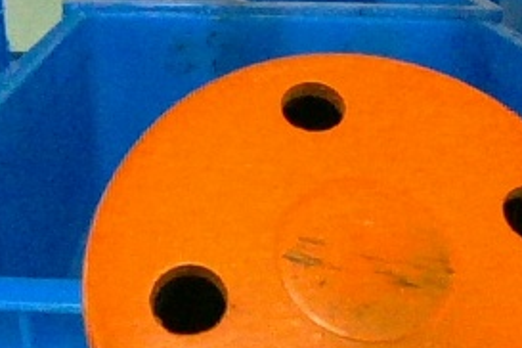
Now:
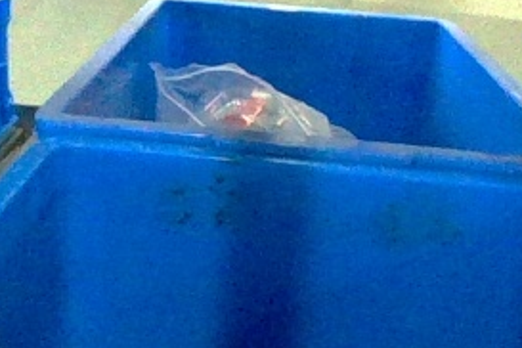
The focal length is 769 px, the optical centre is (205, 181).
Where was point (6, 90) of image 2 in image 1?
[5, 37]
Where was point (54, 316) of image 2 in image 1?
[91, 153]
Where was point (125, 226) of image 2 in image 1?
[141, 79]
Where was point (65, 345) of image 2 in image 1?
[99, 181]
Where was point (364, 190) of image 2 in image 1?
[324, 33]
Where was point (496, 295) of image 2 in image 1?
hidden
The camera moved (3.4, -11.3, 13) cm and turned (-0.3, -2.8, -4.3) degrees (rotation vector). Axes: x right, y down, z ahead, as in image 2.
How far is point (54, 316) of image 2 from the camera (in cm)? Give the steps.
Same point in image 1: (91, 153)
Lens distortion: small
Corrected for the turn = (91, 153) rotated by (0.3, 2.8, 4.3) degrees = (132, 142)
Disparity in y = 142 − 316 = -174 px
Pixels from centre = 142 − 181 = -39 px
Depth = (focal length × move down − pixels from centre × move ahead) ÷ disparity = (769 × (-11.3) − (-39) × 13) ÷ (-174) = (-8689.7 − (-507)) ÷ (-174) = -8182.7 ÷ (-174) = 47.0 cm
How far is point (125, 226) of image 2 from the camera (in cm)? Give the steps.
Same point in image 1: (141, 79)
Lens distortion: small
Corrected for the turn = (141, 79) rotated by (0.3, 2.8, 4.3) degrees = (187, 72)
Disparity in y = 72 − 226 = -154 px
Pixels from centre = 72 − 181 = -109 px
Depth = (focal length × move down − pixels from centre × move ahead) ÷ disparity = (769 × (-11.3) − (-109) × 13) ÷ (-154) = (-8689.7 − (-1417)) ÷ (-154) = -7272.7 ÷ (-154) = 47.2 cm
